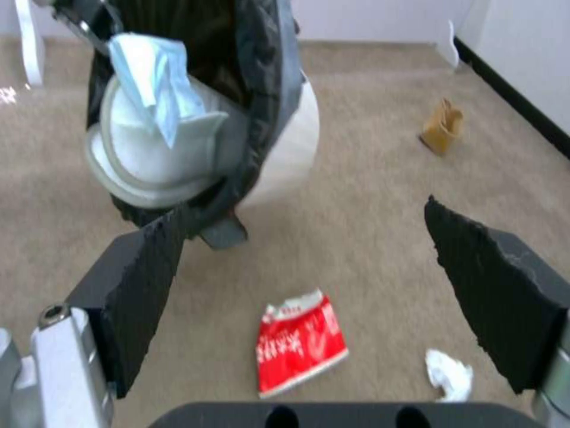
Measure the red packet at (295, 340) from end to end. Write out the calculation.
Actual span ≈ 15.1 cm
Edges: (257, 355), (338, 325)
Span in pixels = √((338 - 257)² + (355 - 325)²) = 86 px
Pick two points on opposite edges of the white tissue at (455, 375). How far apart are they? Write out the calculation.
Actual span ≈ 7.6 cm
Edges: (428, 375), (472, 375)
Span in pixels = 472 - 428 = 44 px
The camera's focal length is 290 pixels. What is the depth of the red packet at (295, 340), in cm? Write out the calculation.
Depth = focal length × actual span / span in pixels = 290 × 15.1 / 86 = 50.9 cm
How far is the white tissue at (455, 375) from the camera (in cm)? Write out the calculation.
Depth = focal length × actual span / span in pixels = 290 × 7.6 / 44 = 50.1 cm
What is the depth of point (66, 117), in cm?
64.6
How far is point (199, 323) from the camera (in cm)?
48.3
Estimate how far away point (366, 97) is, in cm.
101.2
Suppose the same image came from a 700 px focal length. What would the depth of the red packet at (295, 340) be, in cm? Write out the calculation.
Depth = focal length × actual span / span in pixels = 700 × 15.1 / 86 = 122.9 cm
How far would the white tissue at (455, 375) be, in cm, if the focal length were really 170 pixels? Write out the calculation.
Depth = focal length × actual span / span in pixels = 170 × 7.6 / 44 = 29.4 cm
